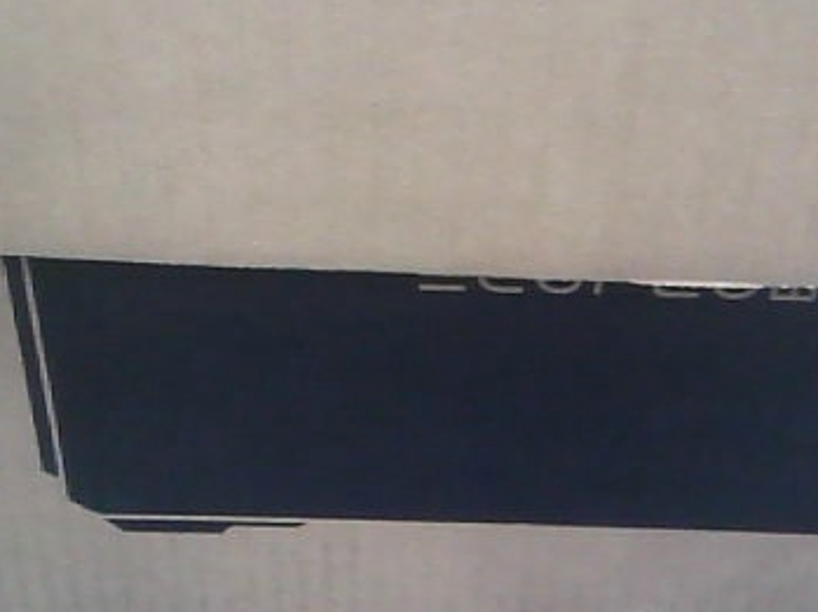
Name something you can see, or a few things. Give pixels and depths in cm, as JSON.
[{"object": "brown cardboard box black print", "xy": [256, 275], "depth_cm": 24.0}]
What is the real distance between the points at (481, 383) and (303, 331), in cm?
4.1
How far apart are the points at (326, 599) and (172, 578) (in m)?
0.038
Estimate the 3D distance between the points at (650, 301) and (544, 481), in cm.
5.3
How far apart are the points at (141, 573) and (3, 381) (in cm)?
6.1
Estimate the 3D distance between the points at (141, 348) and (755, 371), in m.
0.133
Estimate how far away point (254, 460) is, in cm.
26.3
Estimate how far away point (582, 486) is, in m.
0.269
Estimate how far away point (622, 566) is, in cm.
28.1
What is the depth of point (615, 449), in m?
0.262
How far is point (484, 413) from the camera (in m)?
0.258
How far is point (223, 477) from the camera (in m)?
0.267
